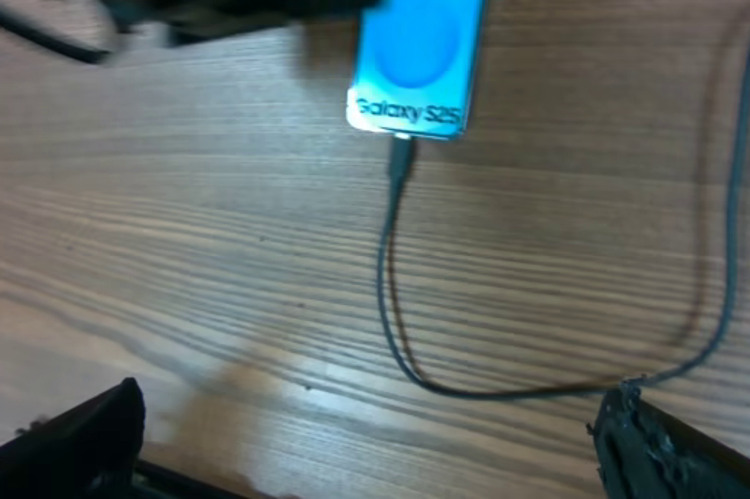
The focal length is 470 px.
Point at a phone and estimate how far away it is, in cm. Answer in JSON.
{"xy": [409, 99], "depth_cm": 27.0}
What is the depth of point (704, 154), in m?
0.228
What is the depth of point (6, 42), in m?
0.401
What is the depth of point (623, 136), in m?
0.240
